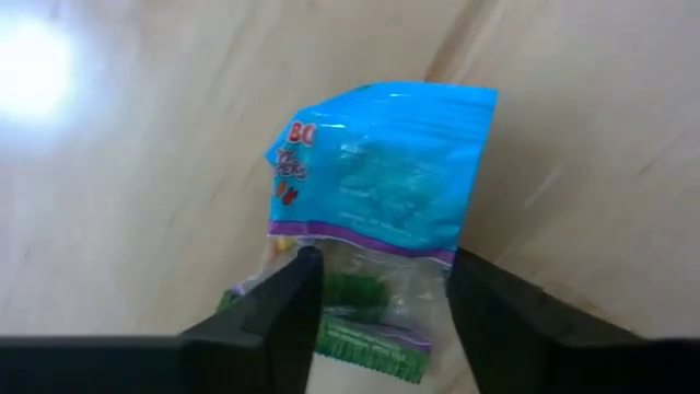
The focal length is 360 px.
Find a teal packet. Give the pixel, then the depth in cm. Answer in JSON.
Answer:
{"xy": [378, 208], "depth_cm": 8.6}

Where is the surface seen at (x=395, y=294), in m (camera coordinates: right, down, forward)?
(0.012, 0.027, 0.100)

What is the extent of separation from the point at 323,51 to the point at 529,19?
0.168 ft

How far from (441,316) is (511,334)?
0.118 ft

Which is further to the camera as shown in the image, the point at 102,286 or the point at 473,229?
the point at 102,286

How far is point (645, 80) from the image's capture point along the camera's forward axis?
0.261 feet

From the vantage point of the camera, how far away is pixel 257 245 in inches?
4.61

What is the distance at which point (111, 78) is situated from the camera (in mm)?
114

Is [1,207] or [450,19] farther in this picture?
[1,207]

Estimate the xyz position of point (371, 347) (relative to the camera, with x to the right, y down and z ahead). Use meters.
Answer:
(0.005, 0.041, 0.099)

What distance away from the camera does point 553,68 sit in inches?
3.28

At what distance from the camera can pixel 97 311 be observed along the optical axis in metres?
0.145

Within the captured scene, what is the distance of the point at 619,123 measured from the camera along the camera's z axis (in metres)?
0.083

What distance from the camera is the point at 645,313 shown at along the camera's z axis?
0.093 metres

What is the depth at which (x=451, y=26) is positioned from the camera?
0.086 m

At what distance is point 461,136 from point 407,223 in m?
0.024

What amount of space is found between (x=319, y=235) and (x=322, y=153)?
2.1 cm

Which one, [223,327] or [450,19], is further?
[450,19]
